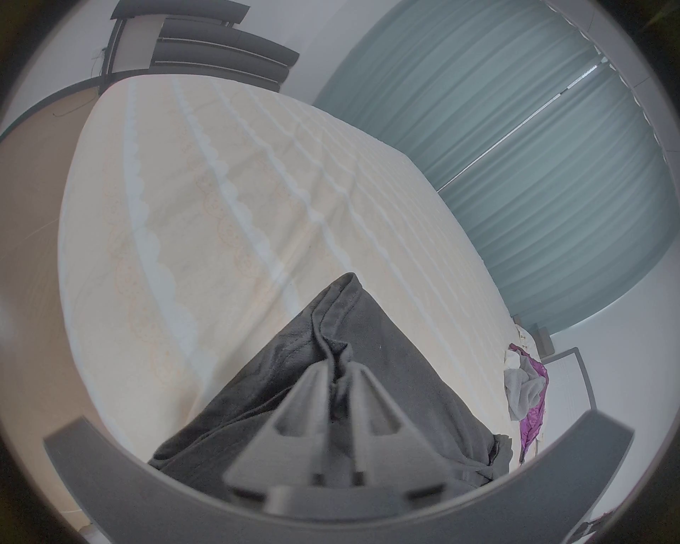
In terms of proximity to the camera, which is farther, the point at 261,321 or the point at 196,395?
the point at 261,321

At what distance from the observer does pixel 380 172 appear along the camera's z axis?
452 mm

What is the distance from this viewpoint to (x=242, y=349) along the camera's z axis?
0.099 metres

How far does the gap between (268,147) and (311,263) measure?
17.7 cm

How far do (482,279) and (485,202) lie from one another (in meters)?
0.903

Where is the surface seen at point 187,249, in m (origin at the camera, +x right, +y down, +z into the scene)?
(-0.103, -0.014, 0.102)

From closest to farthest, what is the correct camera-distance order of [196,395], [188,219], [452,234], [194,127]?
[196,395]
[188,219]
[194,127]
[452,234]

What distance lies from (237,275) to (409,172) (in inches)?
36.08

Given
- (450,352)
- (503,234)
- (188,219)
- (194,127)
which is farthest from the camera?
(503,234)

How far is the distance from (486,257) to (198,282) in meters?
1.795

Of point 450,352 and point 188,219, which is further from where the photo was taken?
point 450,352

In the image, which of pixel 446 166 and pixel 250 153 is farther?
pixel 446 166

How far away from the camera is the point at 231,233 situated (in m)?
0.129

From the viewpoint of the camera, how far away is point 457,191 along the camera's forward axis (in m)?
1.280

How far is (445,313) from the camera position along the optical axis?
0.291 metres

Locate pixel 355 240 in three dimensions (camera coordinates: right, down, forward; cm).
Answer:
(2.0, -3.8, 22.4)

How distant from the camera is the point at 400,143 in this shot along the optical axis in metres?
1.417

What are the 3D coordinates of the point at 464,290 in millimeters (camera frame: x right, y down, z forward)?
(333, 51, 433)

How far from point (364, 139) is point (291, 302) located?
710mm

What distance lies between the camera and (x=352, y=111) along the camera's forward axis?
1.554 m

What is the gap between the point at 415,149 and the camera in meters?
1.360

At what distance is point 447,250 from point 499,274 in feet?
4.340

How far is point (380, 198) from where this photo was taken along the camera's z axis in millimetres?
344
